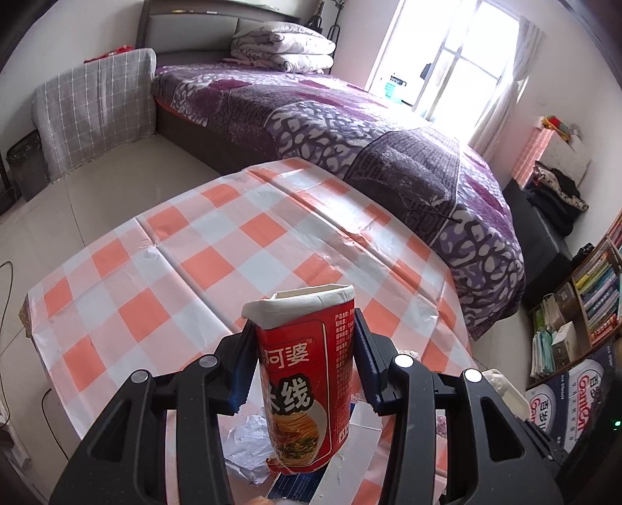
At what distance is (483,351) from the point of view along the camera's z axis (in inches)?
25.95

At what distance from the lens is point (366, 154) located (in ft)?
1.73

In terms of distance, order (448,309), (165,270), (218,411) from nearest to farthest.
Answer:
(218,411) < (165,270) < (448,309)

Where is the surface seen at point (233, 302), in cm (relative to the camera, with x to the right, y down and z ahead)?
(-9.2, 5.6, 28.8)

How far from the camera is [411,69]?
69.58 inches

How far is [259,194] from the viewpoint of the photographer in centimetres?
42.3

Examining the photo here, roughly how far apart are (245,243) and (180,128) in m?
0.91

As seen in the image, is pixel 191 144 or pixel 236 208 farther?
pixel 191 144

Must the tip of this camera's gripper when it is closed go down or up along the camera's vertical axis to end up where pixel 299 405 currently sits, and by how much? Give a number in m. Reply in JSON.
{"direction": "down", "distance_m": 0.025}

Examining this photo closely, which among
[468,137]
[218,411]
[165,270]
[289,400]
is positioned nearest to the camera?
[218,411]

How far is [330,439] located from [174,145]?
4.142ft

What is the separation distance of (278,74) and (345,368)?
5.160 feet

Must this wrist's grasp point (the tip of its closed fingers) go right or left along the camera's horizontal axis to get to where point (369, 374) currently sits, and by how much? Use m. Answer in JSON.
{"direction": "right", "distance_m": 0.022}

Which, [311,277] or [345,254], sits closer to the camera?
[311,277]

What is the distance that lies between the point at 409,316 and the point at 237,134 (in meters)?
0.70

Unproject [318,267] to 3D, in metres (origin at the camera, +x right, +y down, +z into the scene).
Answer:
(0.019, 0.015, 0.359)

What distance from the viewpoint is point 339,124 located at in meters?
0.59

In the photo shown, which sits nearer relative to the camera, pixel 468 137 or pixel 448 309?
pixel 448 309

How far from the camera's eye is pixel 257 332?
8.6 cm

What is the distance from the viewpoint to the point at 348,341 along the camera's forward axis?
97mm

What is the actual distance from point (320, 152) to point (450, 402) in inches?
23.57

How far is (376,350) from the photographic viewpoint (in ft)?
0.28

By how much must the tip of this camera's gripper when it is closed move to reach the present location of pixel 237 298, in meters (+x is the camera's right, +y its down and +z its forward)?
(-0.087, 0.017, 0.163)

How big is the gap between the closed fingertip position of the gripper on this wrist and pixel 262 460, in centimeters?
14.8

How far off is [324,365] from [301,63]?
1807mm

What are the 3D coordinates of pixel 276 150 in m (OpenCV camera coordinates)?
(-0.085, -0.303, 0.628)

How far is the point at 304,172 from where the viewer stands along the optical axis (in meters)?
0.53
